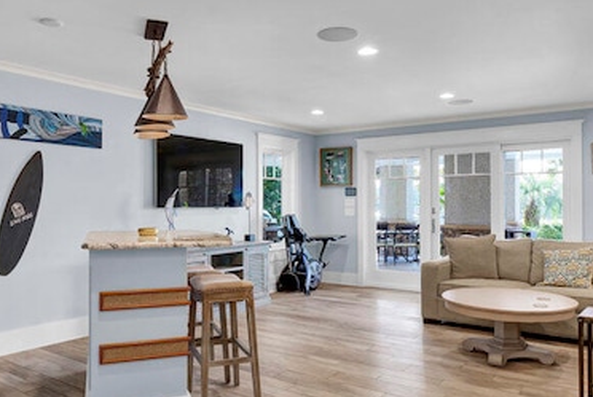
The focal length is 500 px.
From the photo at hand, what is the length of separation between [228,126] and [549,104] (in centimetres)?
384

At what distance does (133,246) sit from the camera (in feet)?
8.29

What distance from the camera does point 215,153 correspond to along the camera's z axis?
609cm

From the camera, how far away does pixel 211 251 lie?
18.8 ft

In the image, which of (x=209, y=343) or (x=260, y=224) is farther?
(x=260, y=224)

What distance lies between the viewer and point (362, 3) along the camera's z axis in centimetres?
298

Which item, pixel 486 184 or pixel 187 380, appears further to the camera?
pixel 486 184

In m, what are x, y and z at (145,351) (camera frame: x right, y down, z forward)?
(-0.80, 0.82, 2.66)

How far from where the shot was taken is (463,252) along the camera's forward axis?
17.8 feet

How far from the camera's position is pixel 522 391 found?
10.9 ft

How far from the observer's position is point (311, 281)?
7.04 metres

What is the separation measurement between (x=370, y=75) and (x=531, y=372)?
2779 mm

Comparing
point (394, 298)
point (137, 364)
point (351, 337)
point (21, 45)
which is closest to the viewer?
point (137, 364)

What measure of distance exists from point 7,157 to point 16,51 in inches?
34.3

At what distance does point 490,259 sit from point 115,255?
4070 millimetres

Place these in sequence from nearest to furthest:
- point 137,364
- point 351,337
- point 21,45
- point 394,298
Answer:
point 137,364, point 21,45, point 351,337, point 394,298

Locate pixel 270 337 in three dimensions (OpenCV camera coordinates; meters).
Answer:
(-0.25, 1.29, 4.65)

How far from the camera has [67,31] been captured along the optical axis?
3.41 meters

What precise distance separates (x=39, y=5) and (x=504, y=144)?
18.1 ft

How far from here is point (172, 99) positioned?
3049mm

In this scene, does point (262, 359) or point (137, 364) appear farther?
point (262, 359)

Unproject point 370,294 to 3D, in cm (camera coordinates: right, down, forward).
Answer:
(101, 132, 691)

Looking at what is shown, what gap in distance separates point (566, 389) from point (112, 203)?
4.13 m
